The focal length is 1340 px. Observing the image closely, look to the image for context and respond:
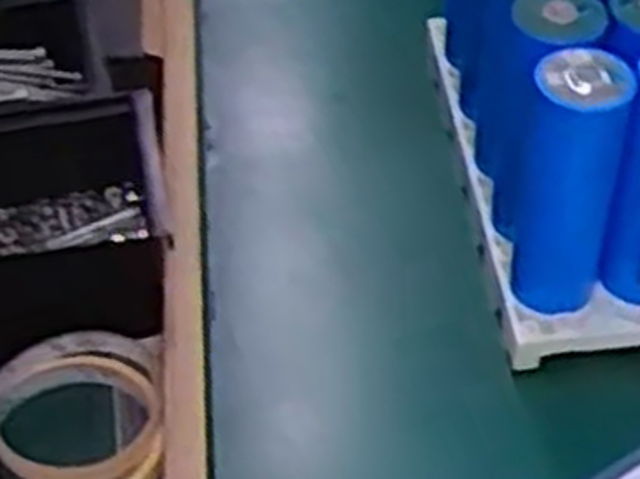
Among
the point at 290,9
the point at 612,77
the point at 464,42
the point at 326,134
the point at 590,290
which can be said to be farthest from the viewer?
the point at 290,9

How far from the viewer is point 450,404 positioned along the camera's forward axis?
2.056 feet

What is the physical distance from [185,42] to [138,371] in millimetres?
219

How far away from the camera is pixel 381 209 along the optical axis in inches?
27.35

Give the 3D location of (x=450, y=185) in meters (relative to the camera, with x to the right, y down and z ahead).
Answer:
(0.069, -0.028, 0.701)

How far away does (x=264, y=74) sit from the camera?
30.28 inches

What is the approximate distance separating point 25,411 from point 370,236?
0.189 m

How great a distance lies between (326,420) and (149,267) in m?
0.110

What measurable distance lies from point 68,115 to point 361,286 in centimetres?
17.5

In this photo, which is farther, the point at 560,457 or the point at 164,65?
the point at 164,65

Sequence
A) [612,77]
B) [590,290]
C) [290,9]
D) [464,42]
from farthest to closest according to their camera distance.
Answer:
[290,9] → [464,42] → [590,290] → [612,77]

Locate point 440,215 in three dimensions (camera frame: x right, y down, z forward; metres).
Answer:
(0.062, -0.013, 0.688)

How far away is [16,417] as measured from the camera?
25.13 inches

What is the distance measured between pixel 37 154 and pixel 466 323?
23.9cm

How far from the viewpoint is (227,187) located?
70.2 centimetres

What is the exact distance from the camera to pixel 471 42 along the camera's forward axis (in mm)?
661

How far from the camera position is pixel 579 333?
596 millimetres

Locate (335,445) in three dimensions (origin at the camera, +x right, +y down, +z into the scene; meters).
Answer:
(0.007, 0.096, 0.626)

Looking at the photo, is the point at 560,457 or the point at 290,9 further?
the point at 290,9

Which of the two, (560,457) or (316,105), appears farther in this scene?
(316,105)

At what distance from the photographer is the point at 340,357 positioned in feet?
2.096

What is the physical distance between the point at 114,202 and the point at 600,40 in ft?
0.945

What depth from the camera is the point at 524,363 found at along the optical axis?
600 millimetres
